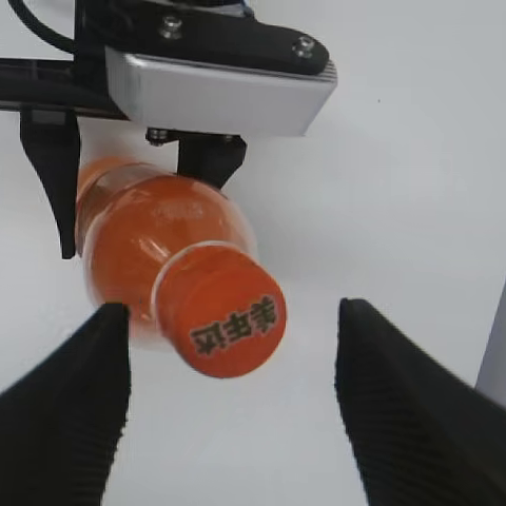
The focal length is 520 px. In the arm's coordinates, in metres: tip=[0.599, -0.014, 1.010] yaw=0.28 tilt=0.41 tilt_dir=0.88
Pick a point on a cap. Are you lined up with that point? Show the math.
Cap: at (221, 320)
Spot straight below the gripper: (236, 340)
Error right in the image ≈ -0.004 m
Error up in the image ≈ 0.005 m
Image right, in the arm's axes = (cos(yaw), sin(yaw)) = (cos(0.28), sin(0.28)) = (0.961, 0.276)
Image up, in the arm's axes = (-sin(yaw), cos(yaw)) = (-0.276, 0.961)
Move = error right · image right + error up · image up = -0.004 · (0.961, 0.276) + 0.005 · (-0.276, 0.961) = (-0.005, 0.004) m
New position = tip + move = (0.599, -0.014) + (-0.005, 0.004) = (0.594, -0.010) m
Length of the move = √((-0.005)² + 0.004²) = 0.006 m
Lined up (within 0.02 m)? 0.006 < 0.02, so yes
